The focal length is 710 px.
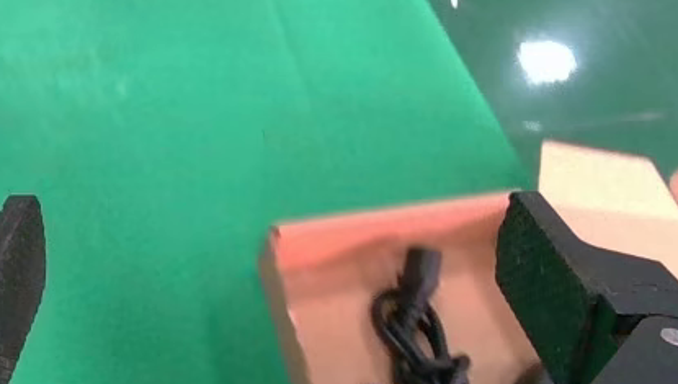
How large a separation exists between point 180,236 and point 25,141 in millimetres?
131

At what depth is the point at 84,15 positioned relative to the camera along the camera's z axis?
1.830 feet

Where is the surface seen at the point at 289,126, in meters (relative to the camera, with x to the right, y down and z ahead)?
(-0.039, -0.050, 0.543)

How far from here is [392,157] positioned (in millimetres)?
550

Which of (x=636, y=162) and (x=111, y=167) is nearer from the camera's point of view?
(x=111, y=167)

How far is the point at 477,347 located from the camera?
1.524ft

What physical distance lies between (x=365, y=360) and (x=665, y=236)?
0.255 metres

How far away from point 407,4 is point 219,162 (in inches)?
10.62

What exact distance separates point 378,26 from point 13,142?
13.04 inches

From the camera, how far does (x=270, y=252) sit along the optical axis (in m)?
0.418

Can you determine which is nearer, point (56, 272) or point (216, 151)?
point (56, 272)

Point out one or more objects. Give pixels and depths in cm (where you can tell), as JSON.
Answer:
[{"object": "box", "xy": [301, 353], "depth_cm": 40.7}, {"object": "cord", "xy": [433, 371]}]

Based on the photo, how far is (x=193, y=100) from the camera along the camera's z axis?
0.535 metres

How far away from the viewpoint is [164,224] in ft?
1.512

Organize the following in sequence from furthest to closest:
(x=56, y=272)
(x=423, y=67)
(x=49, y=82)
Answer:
1. (x=423, y=67)
2. (x=49, y=82)
3. (x=56, y=272)

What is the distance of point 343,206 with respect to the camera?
0.510 m

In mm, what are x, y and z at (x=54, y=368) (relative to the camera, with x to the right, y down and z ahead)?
(-161, 100, 385)

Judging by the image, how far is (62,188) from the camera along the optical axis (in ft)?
1.495
